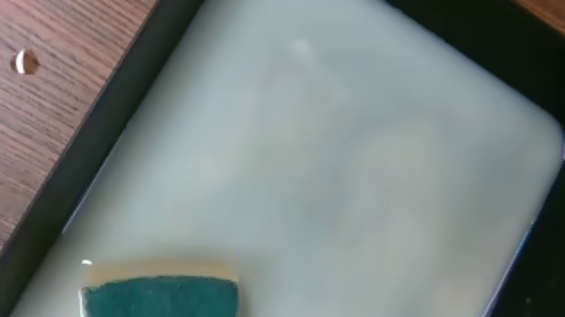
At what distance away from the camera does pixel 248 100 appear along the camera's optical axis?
0.777ft

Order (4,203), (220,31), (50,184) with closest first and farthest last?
(50,184)
(4,203)
(220,31)

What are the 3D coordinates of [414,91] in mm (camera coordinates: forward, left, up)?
(252, -56, 28)

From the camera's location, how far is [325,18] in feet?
0.810

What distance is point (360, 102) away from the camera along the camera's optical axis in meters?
0.247

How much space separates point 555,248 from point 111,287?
0.178 m

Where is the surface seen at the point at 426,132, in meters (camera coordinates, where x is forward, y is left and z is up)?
(0.251, -0.061, 0.011)

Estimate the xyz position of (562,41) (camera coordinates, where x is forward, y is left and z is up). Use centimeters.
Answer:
(22.5, -10.6, 4.4)

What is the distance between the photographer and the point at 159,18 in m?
0.202

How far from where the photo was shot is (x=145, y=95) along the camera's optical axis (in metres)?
0.227

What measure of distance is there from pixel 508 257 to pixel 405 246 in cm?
4.8

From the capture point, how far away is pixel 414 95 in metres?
0.252

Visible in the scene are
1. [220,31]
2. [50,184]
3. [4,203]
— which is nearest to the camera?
[50,184]

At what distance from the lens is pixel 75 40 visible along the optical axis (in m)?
0.228

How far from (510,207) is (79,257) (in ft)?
0.598

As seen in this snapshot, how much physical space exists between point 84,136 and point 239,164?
6.6 centimetres

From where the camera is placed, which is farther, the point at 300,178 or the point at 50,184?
the point at 300,178

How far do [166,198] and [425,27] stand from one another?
0.132 meters

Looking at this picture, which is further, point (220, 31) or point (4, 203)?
point (220, 31)

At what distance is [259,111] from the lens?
23.7cm

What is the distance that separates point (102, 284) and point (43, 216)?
4.1 cm

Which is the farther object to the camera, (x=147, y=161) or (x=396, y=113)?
(x=396, y=113)

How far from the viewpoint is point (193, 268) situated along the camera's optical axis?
225 millimetres
